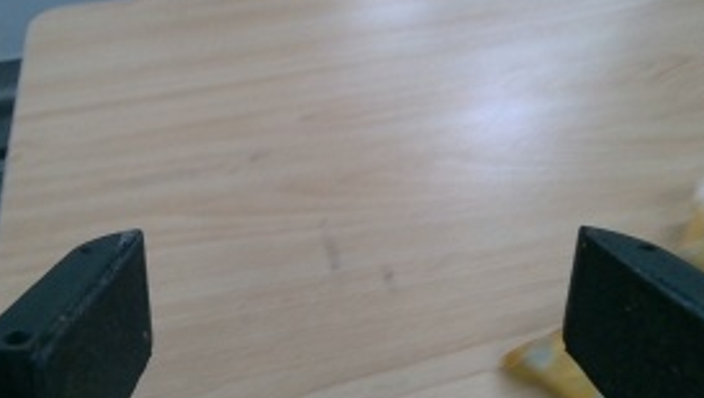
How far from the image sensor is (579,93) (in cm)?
34.7

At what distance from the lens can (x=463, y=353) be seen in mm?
218

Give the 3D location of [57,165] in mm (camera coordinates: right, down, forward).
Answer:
(-156, -18, 282)

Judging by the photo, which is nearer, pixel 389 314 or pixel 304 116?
pixel 389 314

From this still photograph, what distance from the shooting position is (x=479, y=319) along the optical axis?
229mm

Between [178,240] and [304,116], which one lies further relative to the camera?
[304,116]

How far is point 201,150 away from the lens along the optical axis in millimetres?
296

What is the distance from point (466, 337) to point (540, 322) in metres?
0.032

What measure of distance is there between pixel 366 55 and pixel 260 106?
0.086 meters

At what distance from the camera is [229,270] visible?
23.9 centimetres

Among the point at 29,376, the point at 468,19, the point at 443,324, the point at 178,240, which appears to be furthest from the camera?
the point at 468,19

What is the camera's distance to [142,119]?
1.029 feet

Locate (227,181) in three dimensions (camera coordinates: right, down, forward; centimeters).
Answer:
(-6.4, -0.9, 28.0)

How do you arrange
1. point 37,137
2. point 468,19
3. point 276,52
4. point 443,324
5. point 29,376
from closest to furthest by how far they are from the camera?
1. point 29,376
2. point 443,324
3. point 37,137
4. point 276,52
5. point 468,19

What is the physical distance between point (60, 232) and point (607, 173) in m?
0.272

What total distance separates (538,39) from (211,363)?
30.7 cm

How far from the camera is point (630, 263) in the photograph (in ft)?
0.290

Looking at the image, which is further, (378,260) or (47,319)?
(378,260)

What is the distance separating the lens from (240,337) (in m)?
0.216

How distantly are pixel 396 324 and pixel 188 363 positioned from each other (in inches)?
3.29

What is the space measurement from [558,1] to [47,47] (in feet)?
1.201

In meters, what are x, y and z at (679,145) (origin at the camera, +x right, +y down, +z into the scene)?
(0.174, -0.028, 0.316)

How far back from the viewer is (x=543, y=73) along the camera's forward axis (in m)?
0.363
